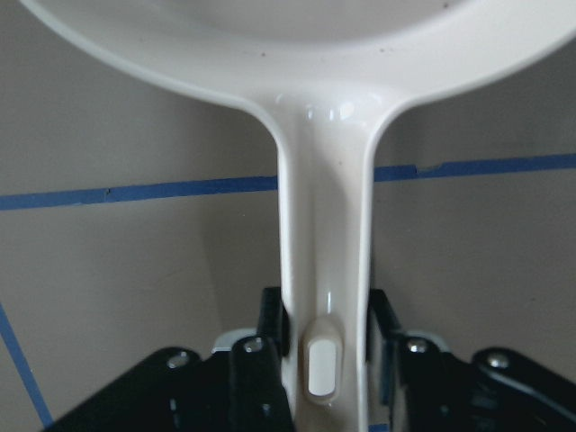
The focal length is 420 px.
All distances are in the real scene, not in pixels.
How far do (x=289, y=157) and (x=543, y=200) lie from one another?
0.20 m

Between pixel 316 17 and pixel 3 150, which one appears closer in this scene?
pixel 316 17

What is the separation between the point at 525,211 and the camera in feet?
0.89

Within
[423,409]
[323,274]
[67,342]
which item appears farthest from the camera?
[67,342]

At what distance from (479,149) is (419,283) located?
9.7 centimetres

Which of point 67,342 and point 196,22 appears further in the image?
point 67,342

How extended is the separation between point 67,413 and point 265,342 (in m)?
0.04

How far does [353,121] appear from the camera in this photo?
0.491ft

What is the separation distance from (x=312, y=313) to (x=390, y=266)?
5.39 inches

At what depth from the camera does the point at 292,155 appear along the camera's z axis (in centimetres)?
14.8

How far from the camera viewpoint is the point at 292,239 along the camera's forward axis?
0.488ft

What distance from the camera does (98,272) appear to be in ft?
0.90

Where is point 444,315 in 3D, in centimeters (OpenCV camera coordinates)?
(10.8, 7.2, 29.7)

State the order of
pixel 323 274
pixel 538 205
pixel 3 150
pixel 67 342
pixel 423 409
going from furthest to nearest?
pixel 67 342
pixel 538 205
pixel 3 150
pixel 323 274
pixel 423 409

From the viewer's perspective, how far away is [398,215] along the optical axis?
0.27 meters

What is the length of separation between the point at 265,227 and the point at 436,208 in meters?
0.11

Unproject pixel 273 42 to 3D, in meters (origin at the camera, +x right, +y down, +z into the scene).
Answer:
(-0.008, -0.072, 0.175)

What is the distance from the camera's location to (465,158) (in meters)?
0.26

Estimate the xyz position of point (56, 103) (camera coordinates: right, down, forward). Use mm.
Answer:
(-133, -63, 234)

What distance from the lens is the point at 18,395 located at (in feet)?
1.02

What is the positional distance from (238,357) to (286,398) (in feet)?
0.06

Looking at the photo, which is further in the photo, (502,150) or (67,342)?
(67,342)

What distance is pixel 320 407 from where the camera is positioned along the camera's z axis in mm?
158
